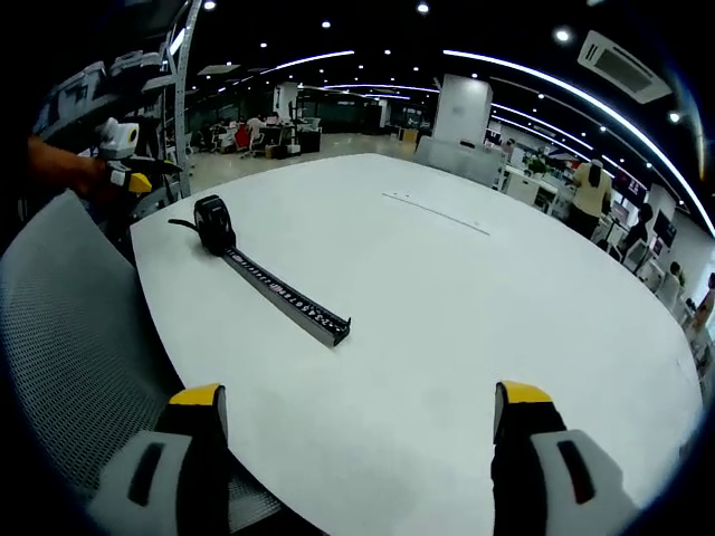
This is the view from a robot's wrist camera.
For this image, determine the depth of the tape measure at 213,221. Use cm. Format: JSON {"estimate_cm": 30.3}
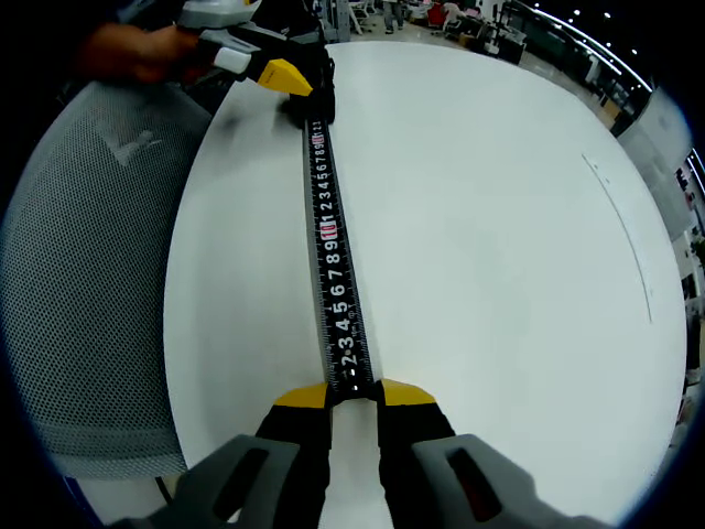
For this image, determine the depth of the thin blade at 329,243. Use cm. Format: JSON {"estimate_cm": 14.3}
